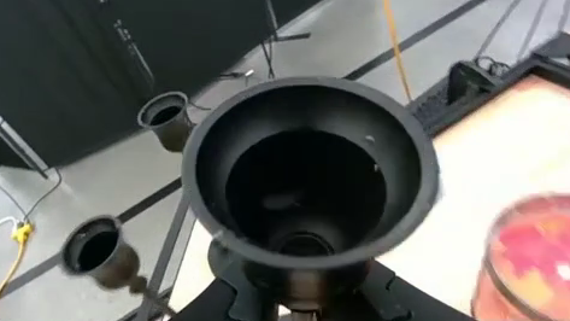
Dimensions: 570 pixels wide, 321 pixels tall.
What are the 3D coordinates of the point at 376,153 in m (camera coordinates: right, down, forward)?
(0.018, -0.001, 0.081)

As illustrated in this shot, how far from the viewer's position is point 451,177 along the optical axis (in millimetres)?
528

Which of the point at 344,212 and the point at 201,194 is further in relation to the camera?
the point at 344,212

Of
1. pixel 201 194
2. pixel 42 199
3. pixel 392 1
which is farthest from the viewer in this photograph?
pixel 392 1

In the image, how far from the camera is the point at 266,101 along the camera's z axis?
83 mm

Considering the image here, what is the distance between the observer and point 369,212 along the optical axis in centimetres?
8.4

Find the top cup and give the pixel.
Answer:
[304,255]

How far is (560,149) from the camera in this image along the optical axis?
51.8 centimetres

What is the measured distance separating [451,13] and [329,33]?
0.678 meters

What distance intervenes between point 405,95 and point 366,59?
384mm

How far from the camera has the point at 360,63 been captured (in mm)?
2173

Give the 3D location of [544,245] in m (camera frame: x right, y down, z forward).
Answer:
(0.135, 0.045, 0.214)

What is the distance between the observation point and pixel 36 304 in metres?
1.613

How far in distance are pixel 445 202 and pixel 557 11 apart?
6.753ft

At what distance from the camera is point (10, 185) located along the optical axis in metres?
2.280

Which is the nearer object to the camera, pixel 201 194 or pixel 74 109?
pixel 201 194

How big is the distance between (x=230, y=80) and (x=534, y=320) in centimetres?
232.6

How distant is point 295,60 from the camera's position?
92.49 inches
